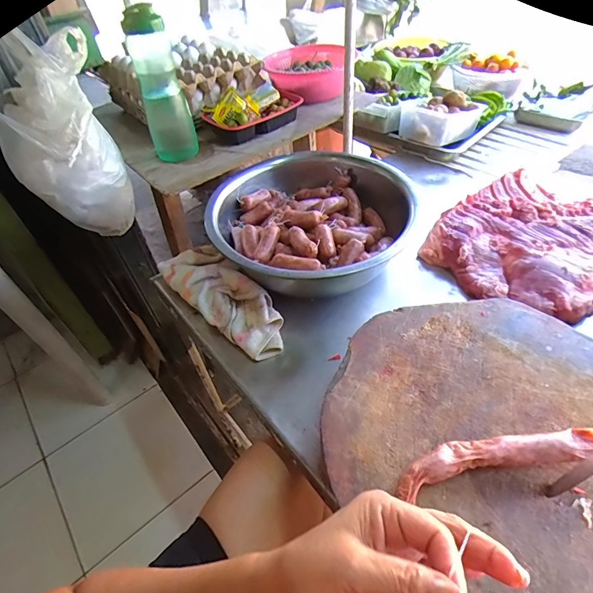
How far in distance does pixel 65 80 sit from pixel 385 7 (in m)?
1.14

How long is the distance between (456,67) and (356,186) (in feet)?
2.52

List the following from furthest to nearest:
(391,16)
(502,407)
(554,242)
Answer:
(391,16) → (554,242) → (502,407)

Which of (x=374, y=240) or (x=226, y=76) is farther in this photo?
(x=226, y=76)

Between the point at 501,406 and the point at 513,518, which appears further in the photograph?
the point at 501,406

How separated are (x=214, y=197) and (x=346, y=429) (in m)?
0.50

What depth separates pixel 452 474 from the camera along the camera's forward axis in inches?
14.70

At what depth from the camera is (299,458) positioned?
20.19 inches

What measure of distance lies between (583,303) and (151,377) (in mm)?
1224

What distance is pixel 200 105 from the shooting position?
87.5 cm

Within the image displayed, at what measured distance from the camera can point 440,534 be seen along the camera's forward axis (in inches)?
9.20

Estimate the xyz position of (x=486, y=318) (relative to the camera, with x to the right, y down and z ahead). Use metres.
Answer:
(0.256, 0.029, 0.521)

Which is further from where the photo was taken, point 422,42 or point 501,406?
point 422,42

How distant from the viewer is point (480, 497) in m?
0.37

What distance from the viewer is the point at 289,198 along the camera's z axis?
83.0 cm

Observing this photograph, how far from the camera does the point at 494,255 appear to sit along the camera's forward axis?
2.276 feet

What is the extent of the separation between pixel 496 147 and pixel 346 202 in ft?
1.93

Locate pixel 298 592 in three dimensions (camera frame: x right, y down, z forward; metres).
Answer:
(0.001, 0.175, 0.229)

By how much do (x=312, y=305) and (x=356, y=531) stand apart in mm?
457

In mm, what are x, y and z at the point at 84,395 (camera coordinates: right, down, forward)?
(-689, 321, 1255)

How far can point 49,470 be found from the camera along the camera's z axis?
46.30 inches

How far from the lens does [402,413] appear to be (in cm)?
43.7

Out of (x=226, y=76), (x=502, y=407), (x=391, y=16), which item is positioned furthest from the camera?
(x=391, y=16)
